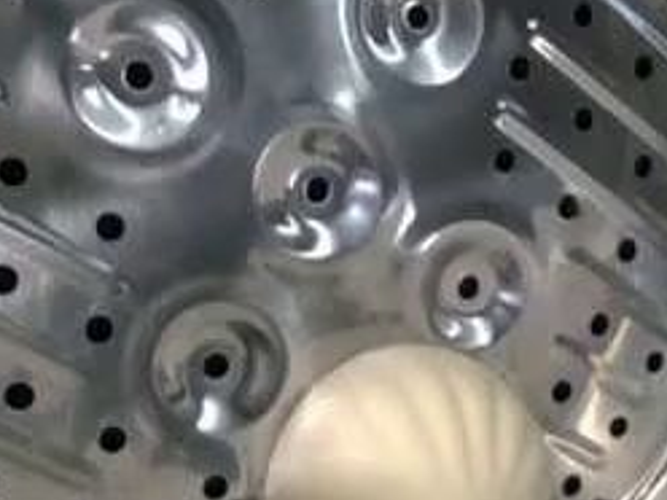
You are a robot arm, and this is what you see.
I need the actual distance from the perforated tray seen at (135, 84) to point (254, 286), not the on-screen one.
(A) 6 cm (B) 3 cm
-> A
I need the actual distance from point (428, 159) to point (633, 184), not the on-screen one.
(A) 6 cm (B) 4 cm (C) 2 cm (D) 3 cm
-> A
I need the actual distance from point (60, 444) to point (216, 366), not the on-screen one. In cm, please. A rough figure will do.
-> 4 cm
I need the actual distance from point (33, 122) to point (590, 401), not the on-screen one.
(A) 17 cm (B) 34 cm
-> A
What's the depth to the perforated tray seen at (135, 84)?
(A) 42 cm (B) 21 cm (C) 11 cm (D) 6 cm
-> B
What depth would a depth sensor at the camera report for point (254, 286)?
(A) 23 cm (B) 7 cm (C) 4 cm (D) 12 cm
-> A
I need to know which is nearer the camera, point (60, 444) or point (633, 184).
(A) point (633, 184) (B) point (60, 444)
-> B
